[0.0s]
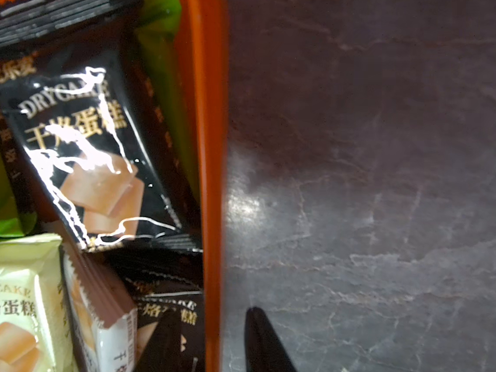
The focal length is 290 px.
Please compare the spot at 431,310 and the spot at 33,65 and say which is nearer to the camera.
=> It's the spot at 33,65.
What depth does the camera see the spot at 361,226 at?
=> 13.5 cm, roughly.
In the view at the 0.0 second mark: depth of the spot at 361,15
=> Depth: 9.8 cm.
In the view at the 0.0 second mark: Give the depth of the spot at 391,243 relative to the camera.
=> 13.9 cm.
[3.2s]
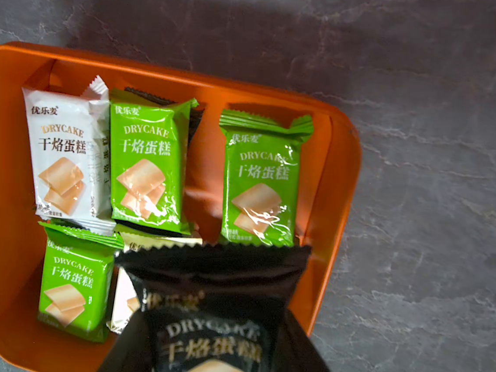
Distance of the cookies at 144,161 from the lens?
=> 16.4 cm.
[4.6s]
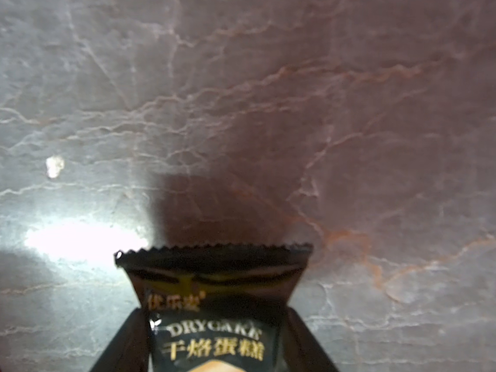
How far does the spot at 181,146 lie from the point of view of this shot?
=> Roughly 8.8 cm.
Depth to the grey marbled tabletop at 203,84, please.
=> The grey marbled tabletop at 203,84 sits about 8.1 cm away.
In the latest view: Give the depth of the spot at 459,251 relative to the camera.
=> Around 11.4 cm.
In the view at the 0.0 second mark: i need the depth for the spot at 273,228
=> That's 13.6 cm.
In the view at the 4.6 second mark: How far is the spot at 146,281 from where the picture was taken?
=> Its depth is about 8.8 cm.
